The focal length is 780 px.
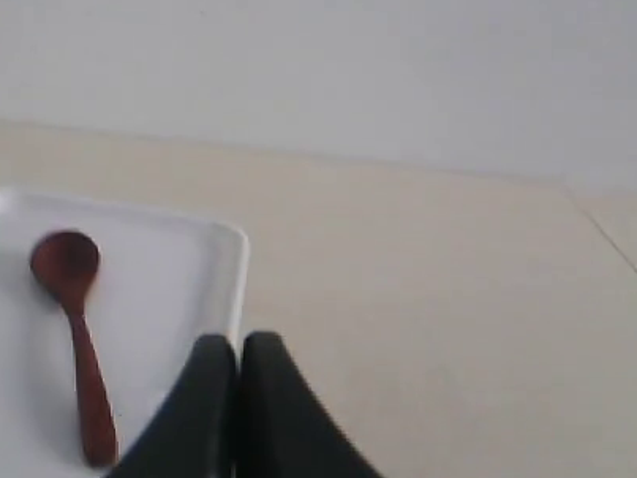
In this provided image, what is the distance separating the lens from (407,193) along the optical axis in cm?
68.0

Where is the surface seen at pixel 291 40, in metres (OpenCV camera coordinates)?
(-0.022, -0.166, 0.642)

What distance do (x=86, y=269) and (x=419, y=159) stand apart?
1.149 feet

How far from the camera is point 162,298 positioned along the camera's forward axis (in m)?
0.48

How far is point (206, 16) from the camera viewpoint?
623 mm

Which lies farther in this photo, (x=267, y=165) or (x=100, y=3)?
(x=267, y=165)

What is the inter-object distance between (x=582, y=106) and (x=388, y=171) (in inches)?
6.91

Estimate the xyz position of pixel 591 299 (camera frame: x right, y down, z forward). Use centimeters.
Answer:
(19.2, 4.2, 58.0)

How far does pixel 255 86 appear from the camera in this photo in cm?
66.1

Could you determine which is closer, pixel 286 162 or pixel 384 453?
pixel 384 453

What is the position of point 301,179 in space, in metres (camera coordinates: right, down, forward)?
(-0.015, -0.051, 0.667)

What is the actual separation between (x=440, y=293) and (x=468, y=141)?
212 mm

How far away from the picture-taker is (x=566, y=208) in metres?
0.71

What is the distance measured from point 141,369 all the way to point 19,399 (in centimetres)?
6.5

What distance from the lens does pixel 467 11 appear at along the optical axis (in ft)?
2.11

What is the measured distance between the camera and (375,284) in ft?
1.78

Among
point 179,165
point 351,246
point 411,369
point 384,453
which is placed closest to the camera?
point 384,453

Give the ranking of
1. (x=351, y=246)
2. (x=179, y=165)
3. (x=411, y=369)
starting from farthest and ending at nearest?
(x=179, y=165) → (x=351, y=246) → (x=411, y=369)

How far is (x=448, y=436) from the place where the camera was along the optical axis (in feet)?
1.40

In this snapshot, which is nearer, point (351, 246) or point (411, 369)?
point (411, 369)

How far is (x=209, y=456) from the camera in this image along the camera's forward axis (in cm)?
8.4

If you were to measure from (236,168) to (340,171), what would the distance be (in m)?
0.10

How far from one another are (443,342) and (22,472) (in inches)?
10.25
